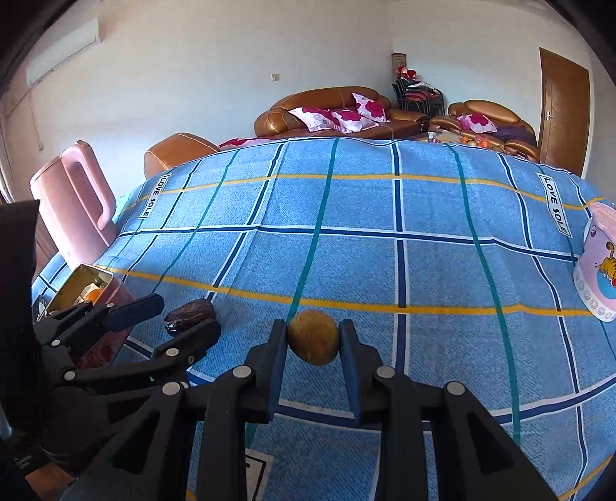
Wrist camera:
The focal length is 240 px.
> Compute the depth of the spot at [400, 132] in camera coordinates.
224.4 cm
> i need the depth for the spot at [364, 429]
10.2 cm
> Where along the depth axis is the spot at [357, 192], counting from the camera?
24.4 cm
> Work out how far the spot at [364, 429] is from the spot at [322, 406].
2.8 cm
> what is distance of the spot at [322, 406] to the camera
11.7 cm
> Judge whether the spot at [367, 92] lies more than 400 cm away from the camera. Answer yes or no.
no
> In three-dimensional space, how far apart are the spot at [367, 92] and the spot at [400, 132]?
89.0 cm
